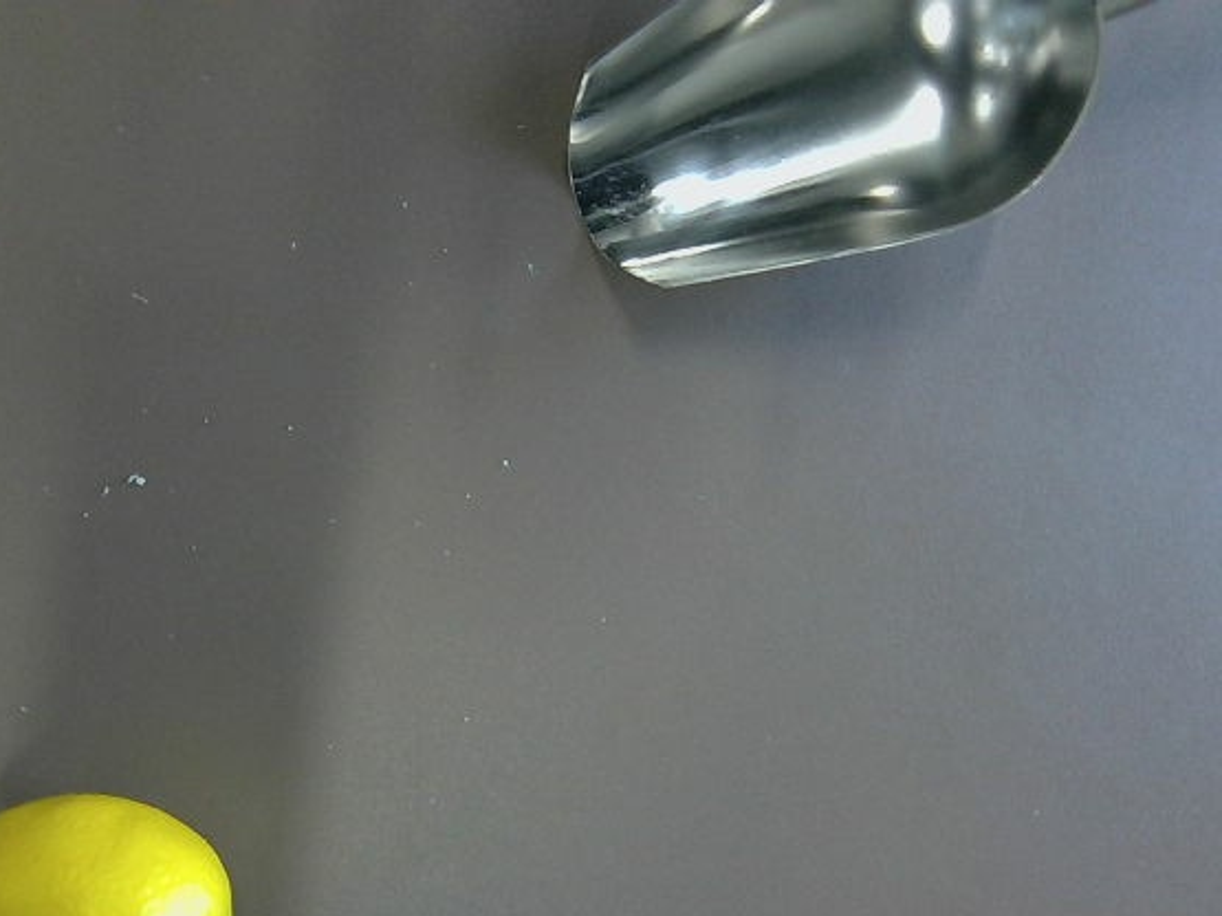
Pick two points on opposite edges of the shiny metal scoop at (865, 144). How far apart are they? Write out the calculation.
Real size ≈ 14.0 cm
Endpoints: (569, 144), (1064, 144)
Size in the image = 1064 − 569 = 495 px
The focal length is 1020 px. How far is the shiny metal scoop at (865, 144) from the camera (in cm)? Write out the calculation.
Distance from the camera = focal length × real size / size in the image = 1020 × 14.0 / 495 = 28.8 cm
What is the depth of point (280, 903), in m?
0.348
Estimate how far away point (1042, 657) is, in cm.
34.3
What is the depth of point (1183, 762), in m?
0.349
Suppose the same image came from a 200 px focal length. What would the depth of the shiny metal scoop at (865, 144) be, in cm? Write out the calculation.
Distance from the camera = focal length × real size / size in the image = 200 × 14.0 / 495 = 5.7 cm
